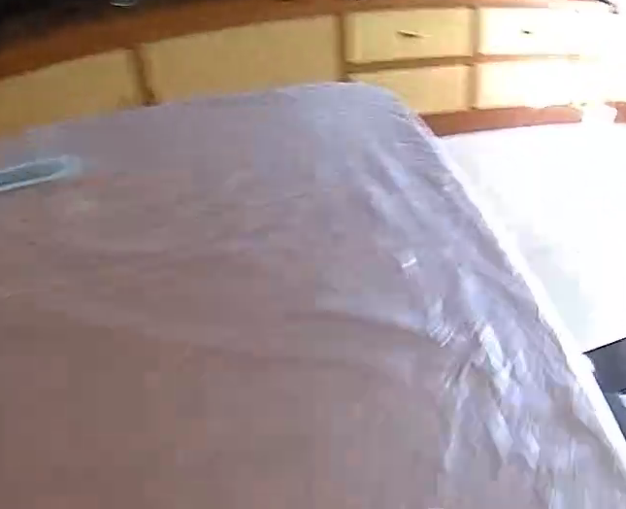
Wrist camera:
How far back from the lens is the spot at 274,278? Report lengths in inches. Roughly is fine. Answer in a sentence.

In camera coordinates, the spot at 274,278 has a depth of 10 inches.

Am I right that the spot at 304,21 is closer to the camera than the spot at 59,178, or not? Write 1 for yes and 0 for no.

0

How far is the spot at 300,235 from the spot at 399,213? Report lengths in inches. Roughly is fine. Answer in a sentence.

Taking depth into account, the spot at 300,235 and the spot at 399,213 are 2 inches apart.

